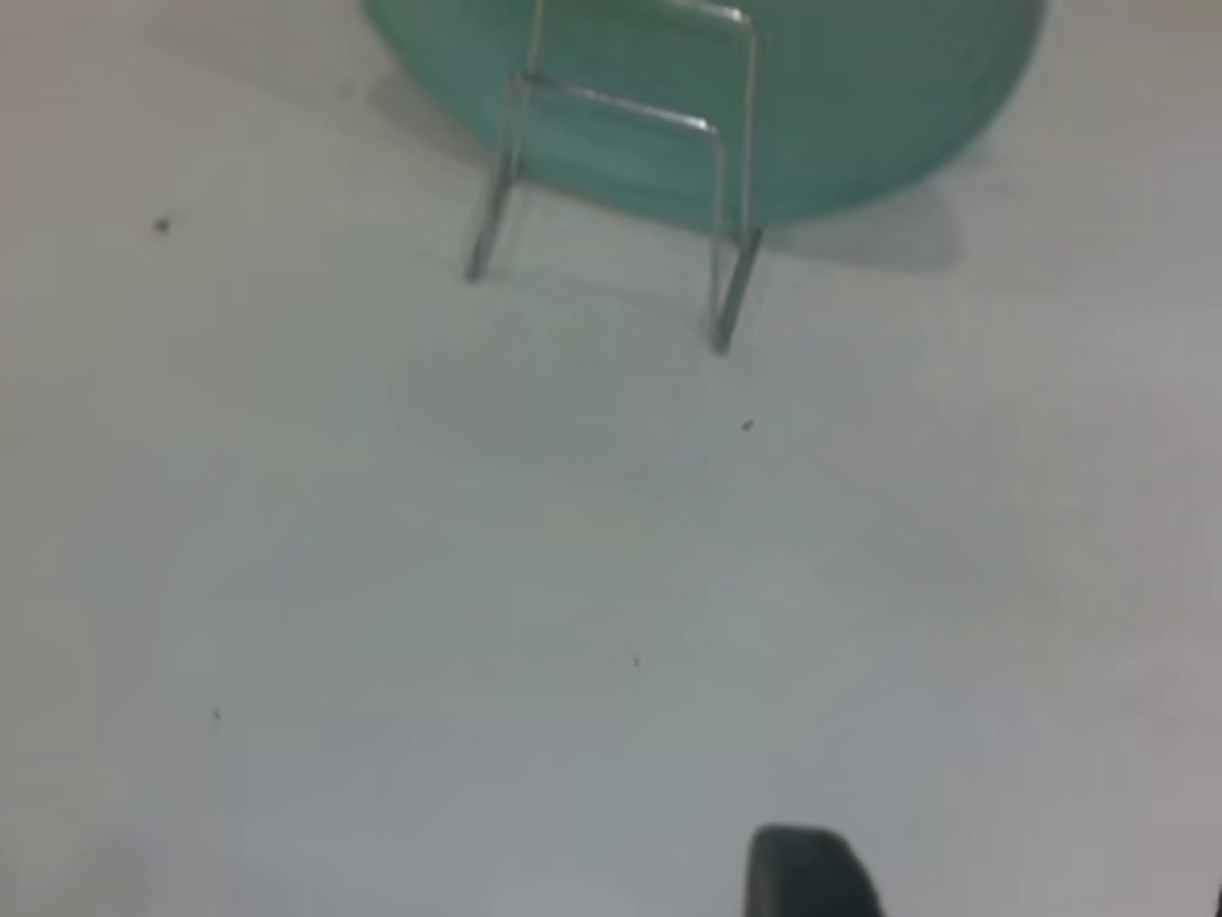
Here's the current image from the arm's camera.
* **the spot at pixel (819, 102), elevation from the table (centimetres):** 5
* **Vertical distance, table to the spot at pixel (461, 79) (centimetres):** 3
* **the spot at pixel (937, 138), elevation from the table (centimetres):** 6
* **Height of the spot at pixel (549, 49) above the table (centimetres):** 4
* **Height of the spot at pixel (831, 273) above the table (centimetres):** 0
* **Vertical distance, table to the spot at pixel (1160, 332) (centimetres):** 0
